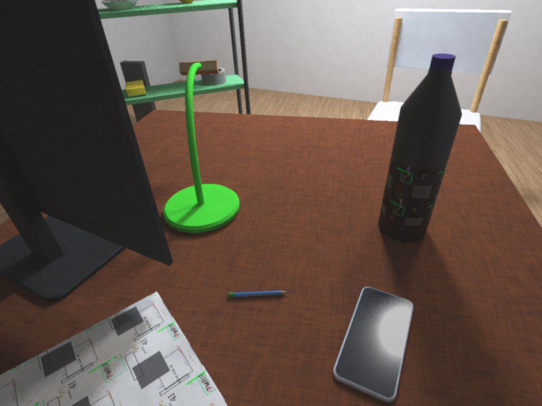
front-most of the spot at [0, 235], the pencil located at [255, 294]:
pencil located at [255, 294]
farther of the spot at [528, 231] and the phone located at [375, 344]:
spot at [528, 231]
the bottle located at [421, 153] to the pencil located at [255, 294] dist (inches):
13.1
range to the bottle located at [421, 153] (inches):
20.2
camera range to the spot at [32, 271] (inches):
22.9
nearer item, the spot at [387, 271] vs the spot at [242, 193]:
spot at [387, 271]
camera-to-spot at [184, 205] distance (inches):
27.8
